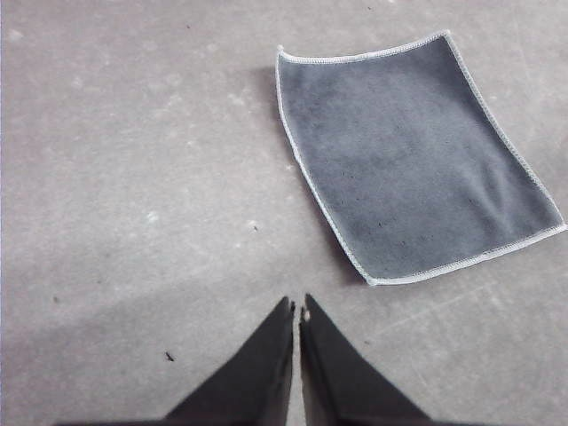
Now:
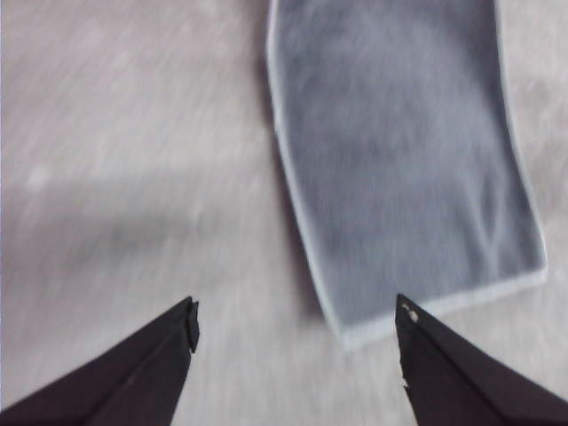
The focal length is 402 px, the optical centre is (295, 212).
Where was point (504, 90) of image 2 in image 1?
[481, 100]
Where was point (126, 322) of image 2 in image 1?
[217, 297]
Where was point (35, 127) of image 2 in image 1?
[147, 189]
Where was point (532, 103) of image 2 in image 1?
[513, 103]
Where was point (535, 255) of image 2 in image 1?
[549, 216]
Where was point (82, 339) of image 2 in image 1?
[191, 309]
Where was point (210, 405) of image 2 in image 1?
hidden
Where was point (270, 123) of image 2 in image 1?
[294, 160]
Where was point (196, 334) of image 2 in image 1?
on the gripper
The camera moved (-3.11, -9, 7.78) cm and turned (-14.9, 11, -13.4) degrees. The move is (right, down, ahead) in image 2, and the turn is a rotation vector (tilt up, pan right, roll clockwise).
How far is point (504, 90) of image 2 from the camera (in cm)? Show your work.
Same point in image 1: (481, 100)
Lens distortion: small
Corrected for the turn = (481, 100) rotated by (14.9, -11, 13.4) degrees = (440, 31)
Parallax in x = 440 - 504 = -64 px
Pixels from centre = 440 - 295 = 145 px
Depth = (focal length * move right - pixels from centre * move ahead) / parallax = (402 * (-3.11) - 145 * 7.78) / (-64) = (-1250.22 - 1128.1) / (-64) = -2378.32 / (-64) = 37.2 cm
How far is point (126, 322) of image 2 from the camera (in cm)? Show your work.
Same point in image 1: (217, 297)
Lens distortion: small
Corrected for the turn = (217, 297) rotated by (14.9, -11, 13.4) degrees = (129, 163)
Parallax in y = 163 - 322 = -159 px
Pixels from centre = 163 - 212 = -49 px
Depth = (focal length * move down - pixels from centre * move ahead) / parallax = (402 * (-9) - (-49) * 7.78) / (-159) = (-3618 - (-381.22)) / (-159) = -3236.78 / (-159) = 20.4 cm
